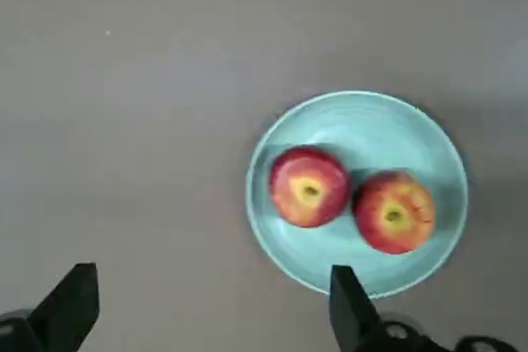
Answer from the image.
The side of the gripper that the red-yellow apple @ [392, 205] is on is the right.
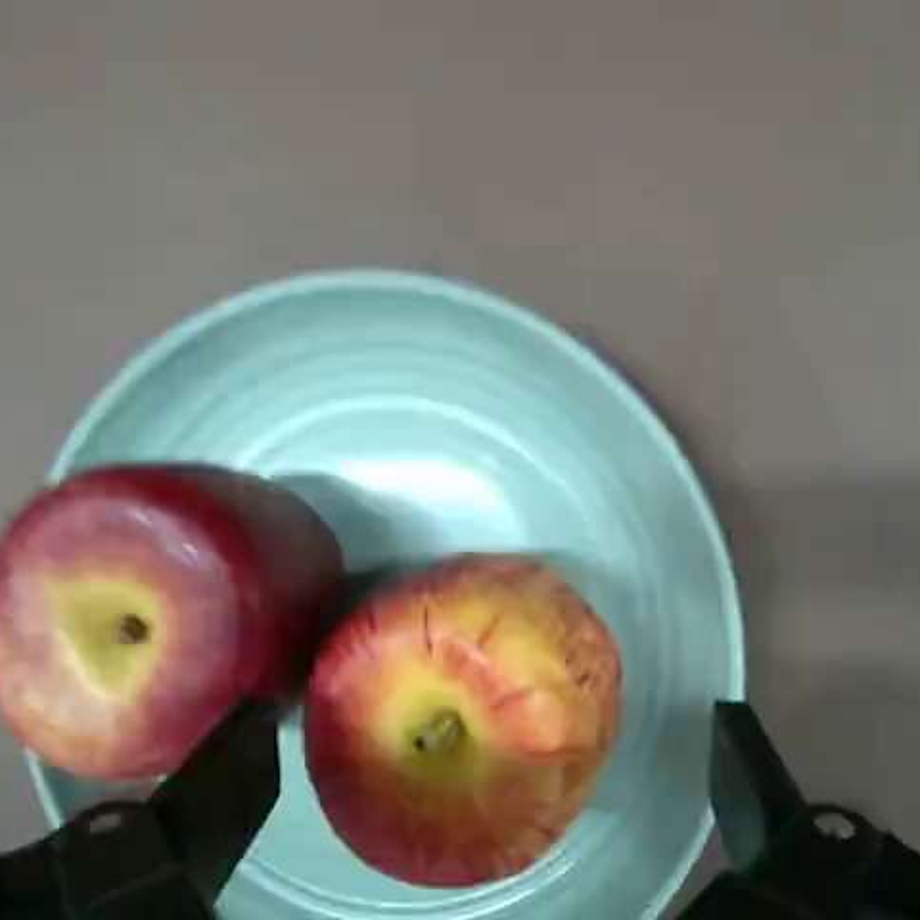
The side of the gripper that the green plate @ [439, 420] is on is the left.
